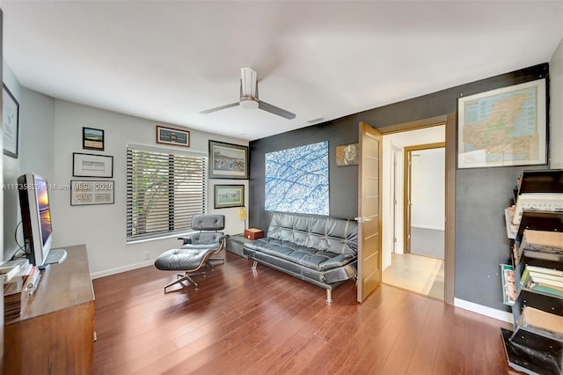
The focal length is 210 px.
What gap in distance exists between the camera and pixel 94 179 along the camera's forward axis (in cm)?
308

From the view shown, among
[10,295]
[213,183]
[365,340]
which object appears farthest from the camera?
[213,183]

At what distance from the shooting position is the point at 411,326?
2062 mm

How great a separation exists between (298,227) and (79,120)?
365 cm

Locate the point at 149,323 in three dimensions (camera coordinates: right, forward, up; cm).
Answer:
(-132, 209, -137)

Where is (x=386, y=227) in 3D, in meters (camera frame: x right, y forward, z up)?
(1.79, 3.53, -0.68)

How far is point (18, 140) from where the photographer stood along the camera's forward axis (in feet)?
7.04

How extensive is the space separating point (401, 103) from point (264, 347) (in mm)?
3214

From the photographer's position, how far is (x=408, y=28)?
59.7 inches

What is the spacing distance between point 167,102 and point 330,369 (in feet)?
11.2

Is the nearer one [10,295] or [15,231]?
[10,295]

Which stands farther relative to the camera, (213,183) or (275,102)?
(213,183)

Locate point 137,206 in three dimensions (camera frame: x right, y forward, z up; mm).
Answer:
(-2440, 3516, -321)

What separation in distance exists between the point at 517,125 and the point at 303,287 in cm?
294

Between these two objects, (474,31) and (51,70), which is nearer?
(474,31)

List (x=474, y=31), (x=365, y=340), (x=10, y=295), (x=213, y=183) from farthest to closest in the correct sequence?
1. (x=213, y=183)
2. (x=365, y=340)
3. (x=474, y=31)
4. (x=10, y=295)

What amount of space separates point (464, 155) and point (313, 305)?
242 centimetres

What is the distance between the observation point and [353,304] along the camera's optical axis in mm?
2467

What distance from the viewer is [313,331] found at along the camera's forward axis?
1.99 m

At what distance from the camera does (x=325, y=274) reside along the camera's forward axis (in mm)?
2537

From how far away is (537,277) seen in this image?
1542mm

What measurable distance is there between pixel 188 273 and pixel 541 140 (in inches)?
173

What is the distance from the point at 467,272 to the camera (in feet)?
7.59
